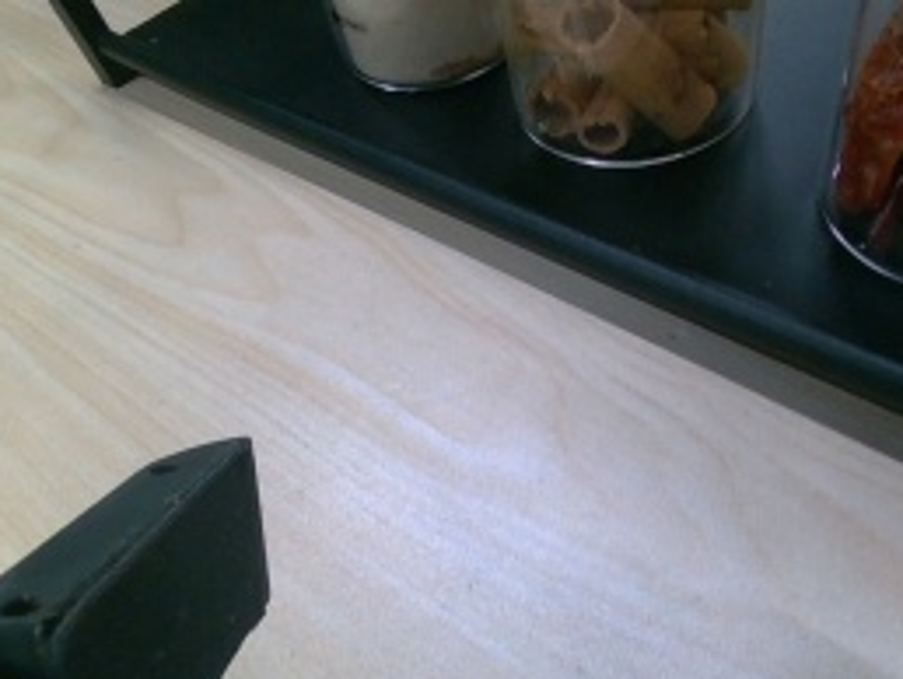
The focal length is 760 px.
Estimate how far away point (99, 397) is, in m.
0.180
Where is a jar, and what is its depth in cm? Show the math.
Location: (628, 68)
Endpoints: (512, 82), (750, 82)
Apparent span = 750 - 512 = 238 px
Actual span: about 5.9 cm
Depth = focal length * actual span / apparent span = 760 * 5.9 / 238 = 18.8 cm
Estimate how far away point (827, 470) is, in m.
0.145
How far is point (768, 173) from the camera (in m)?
0.184
